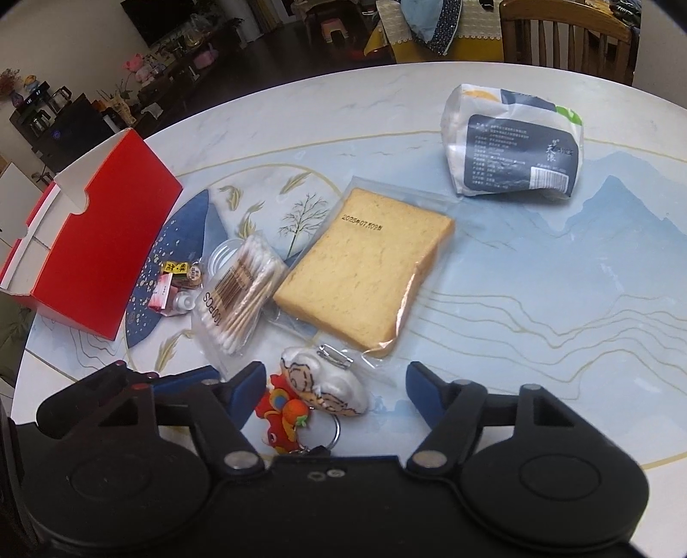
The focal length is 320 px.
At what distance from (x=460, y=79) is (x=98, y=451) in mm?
447

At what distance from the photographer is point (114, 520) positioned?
32mm

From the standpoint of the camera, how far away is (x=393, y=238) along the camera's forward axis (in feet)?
0.651

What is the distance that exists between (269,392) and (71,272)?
22.3 centimetres

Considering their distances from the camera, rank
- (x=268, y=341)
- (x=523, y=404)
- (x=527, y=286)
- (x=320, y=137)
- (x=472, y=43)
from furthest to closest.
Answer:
1. (x=472, y=43)
2. (x=320, y=137)
3. (x=268, y=341)
4. (x=527, y=286)
5. (x=523, y=404)

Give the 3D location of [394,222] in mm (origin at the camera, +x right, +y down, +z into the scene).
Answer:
(37, -46, 201)

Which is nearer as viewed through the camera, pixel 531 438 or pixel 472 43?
pixel 531 438

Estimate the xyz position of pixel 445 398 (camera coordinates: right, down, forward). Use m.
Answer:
(0.037, 0.035, 0.100)

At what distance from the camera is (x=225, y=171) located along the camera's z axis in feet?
1.115

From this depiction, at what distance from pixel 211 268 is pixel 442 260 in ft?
0.610

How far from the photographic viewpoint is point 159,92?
85.24 inches

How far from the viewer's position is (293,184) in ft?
0.947

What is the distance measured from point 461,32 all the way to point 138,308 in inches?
70.84

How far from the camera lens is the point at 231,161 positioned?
0.348 metres

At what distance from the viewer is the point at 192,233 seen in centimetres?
30.4

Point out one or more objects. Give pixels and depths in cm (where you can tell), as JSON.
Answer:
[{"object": "cluttered round table", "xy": [301, 99], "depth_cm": 37.7}, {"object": "white-and-navy pouch", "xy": [513, 146], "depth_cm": 18.6}, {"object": "red box", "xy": [107, 241], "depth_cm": 26.0}, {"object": "small plush charm", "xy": [322, 382]}, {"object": "bagged bread slice", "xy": [365, 275], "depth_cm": 19.4}]

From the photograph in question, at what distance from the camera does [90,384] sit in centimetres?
14.6

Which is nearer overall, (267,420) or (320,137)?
(267,420)
